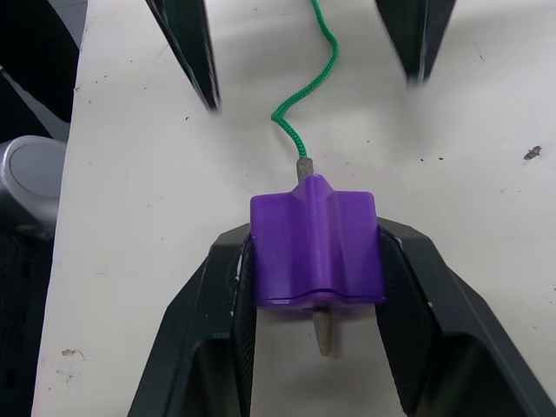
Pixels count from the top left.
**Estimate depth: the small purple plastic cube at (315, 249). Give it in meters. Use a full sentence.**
The estimated depth of the small purple plastic cube at (315, 249) from the camera is 0.073 m.

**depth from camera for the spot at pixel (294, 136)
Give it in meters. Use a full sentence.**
The depth of the spot at pixel (294, 136) is 0.119 m.

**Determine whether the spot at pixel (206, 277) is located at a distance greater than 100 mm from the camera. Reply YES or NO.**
NO

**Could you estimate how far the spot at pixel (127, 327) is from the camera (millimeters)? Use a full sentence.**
The camera is separated from the spot at pixel (127, 327) by 100 mm.

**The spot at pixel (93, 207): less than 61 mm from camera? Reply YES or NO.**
NO

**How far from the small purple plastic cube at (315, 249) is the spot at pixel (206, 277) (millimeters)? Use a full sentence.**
The segment joining the spot at pixel (206, 277) and the small purple plastic cube at (315, 249) has a length of 24 mm.

